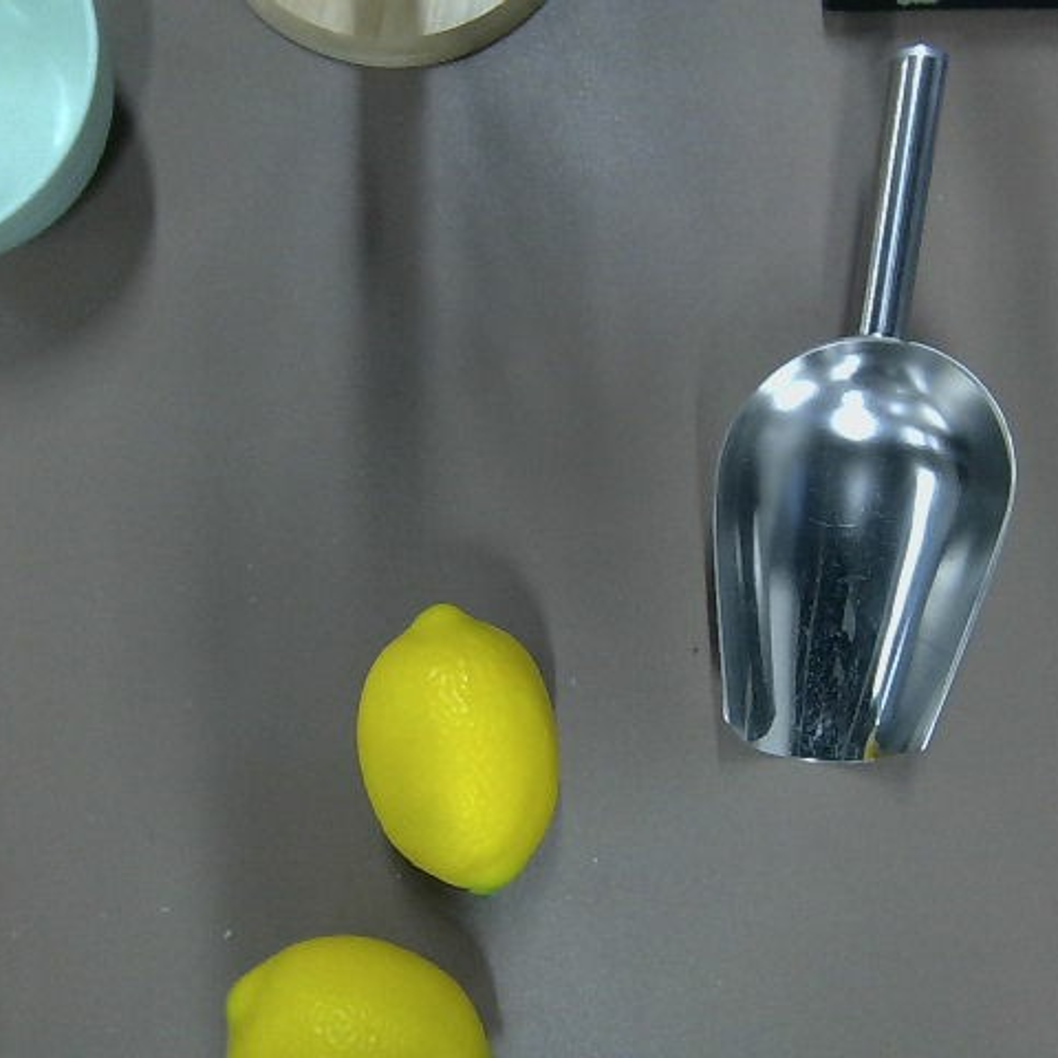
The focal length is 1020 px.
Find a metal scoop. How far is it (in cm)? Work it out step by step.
Pixel: (865, 474)
Edges: (773, 376), (1013, 450)
Span in the image = sqrt((1013 - 773)^2 + (450 - 376)^2) = 251 px
Real span ≈ 8.0 cm
Distance = focal length * real span / span in the image = 1020 * 8.0 / 251 = 32.5 cm
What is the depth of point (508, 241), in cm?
38.0
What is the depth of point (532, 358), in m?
0.377
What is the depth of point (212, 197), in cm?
38.3
